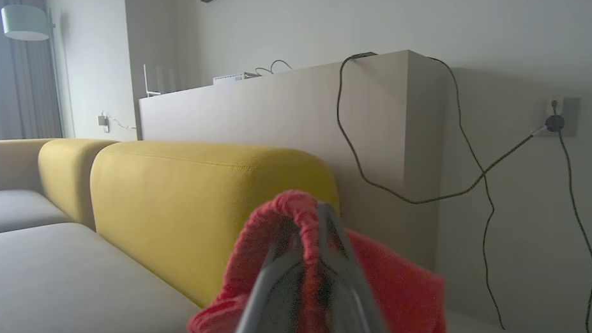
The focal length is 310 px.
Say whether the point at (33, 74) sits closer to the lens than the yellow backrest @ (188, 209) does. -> No.
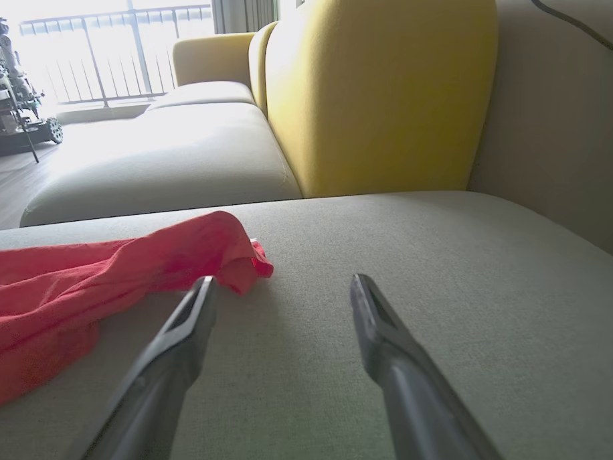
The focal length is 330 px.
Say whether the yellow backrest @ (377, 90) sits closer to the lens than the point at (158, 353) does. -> No.
